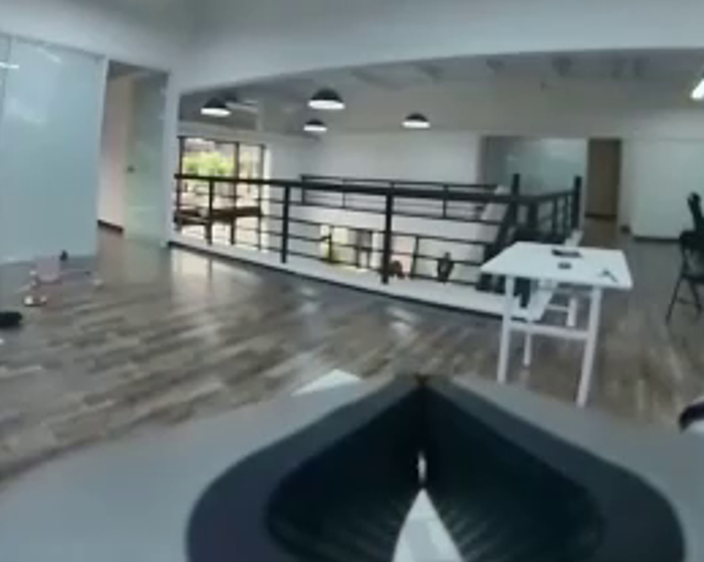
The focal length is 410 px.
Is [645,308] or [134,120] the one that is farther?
[134,120]

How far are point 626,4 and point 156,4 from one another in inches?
192.80

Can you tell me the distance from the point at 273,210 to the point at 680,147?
4759 mm

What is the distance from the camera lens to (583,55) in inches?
92.12

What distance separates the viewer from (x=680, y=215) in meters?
3.69

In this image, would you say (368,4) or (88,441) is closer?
(88,441)

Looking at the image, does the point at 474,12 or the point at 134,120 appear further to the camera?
the point at 134,120

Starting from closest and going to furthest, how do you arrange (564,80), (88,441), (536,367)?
(88,441)
(536,367)
(564,80)

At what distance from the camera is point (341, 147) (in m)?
4.76

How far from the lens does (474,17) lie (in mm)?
2626

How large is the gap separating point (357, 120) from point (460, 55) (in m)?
2.03

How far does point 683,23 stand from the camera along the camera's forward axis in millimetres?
1826

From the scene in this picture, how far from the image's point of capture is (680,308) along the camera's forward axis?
2.88 metres

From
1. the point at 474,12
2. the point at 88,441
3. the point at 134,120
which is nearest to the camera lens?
the point at 88,441

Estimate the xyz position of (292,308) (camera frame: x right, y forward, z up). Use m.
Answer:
(-0.457, 3.218, -0.212)

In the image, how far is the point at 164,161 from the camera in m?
4.62

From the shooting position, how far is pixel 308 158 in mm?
4950

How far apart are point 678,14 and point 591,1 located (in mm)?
623

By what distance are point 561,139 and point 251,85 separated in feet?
11.99

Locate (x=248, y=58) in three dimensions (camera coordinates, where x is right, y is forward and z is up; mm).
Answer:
(-1174, 3978, 2325)

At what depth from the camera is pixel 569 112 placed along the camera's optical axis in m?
3.81

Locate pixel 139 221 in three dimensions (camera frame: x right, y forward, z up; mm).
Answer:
(-2682, 5004, 667)

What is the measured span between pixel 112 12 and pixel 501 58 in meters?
4.13
